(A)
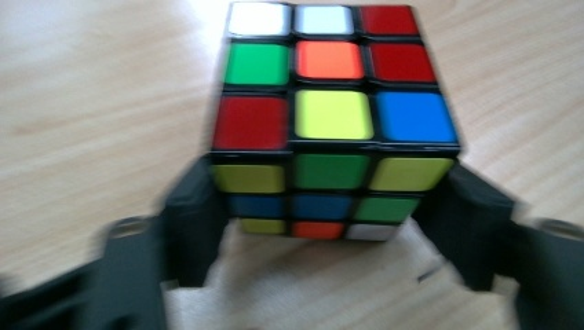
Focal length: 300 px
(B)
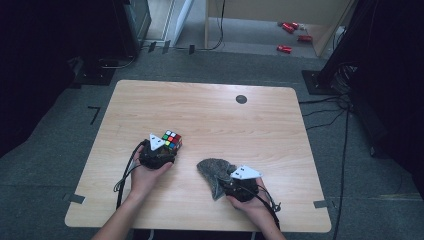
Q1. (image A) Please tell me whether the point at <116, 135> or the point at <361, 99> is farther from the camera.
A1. The more distant is the point at <116, 135>.

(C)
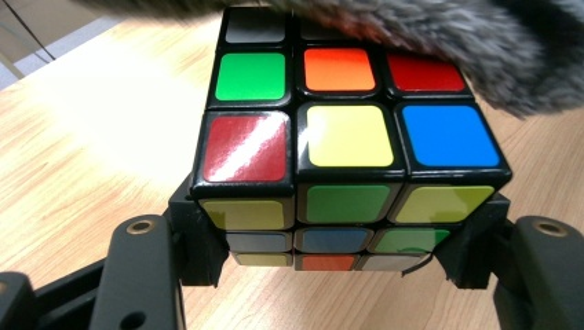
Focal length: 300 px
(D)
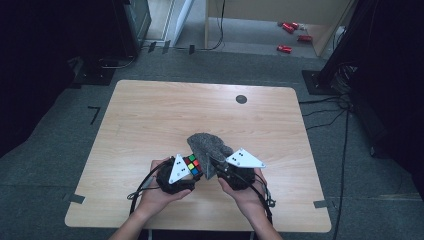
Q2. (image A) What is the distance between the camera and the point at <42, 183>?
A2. Looks like 0.126m.

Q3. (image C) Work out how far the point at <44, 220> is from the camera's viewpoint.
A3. 0.214m from the camera.

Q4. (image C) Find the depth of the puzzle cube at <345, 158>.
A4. About 0.062m.

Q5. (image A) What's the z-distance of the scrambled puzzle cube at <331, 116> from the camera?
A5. About 0.064m from the camera.

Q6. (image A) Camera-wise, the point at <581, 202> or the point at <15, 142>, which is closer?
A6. the point at <581, 202>

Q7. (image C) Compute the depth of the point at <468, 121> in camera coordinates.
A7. 0.066m from the camera.

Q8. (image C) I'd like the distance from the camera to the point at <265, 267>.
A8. About 0.165m from the camera.

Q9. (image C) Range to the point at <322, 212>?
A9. 0.071m.

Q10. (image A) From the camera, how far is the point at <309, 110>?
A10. Roughly 0.065m.

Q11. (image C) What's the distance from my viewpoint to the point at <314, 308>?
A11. It's roughly 0.148m from the lens.

